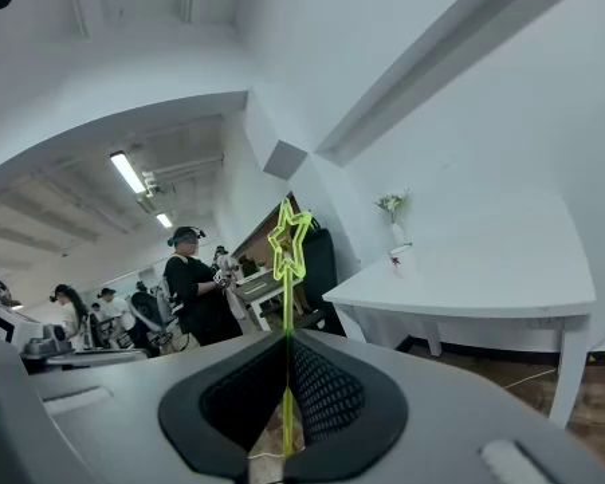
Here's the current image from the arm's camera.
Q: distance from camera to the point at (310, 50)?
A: About 32.2 in from the camera.
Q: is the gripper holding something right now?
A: Yes, a yellow-green star wand
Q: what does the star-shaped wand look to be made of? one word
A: Plastic
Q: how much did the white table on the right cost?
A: Can't tell from a photo
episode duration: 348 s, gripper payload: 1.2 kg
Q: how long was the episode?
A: 348 s
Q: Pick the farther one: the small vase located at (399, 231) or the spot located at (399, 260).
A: the small vase
